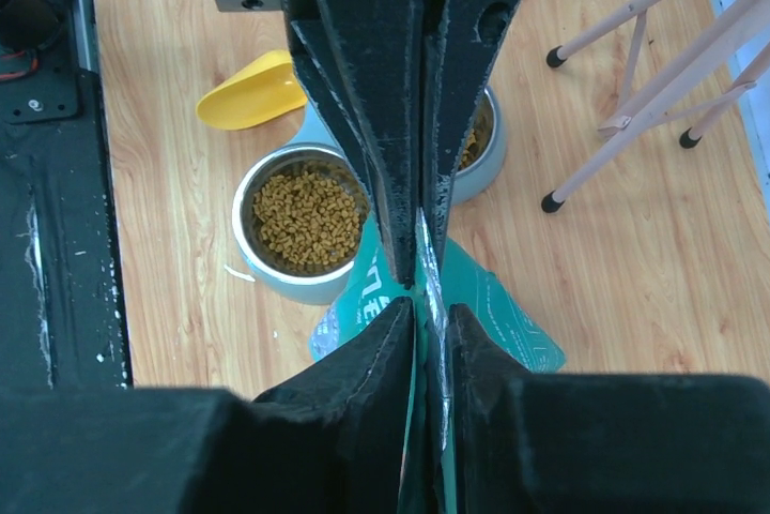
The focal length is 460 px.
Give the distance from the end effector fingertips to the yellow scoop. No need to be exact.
Something like 16 inches.
